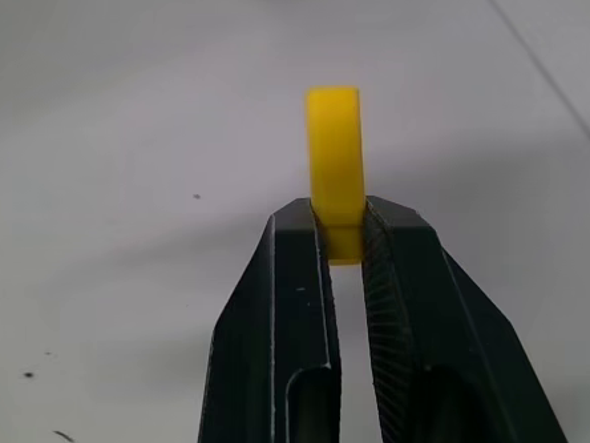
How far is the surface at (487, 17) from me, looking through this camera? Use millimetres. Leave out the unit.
270
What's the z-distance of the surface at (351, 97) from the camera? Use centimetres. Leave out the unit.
9.2
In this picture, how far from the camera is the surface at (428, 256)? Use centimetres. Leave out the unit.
7.4
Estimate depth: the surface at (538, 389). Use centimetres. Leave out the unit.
6.3
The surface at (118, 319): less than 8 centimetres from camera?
No.
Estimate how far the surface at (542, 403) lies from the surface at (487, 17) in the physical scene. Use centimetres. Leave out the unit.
25.3
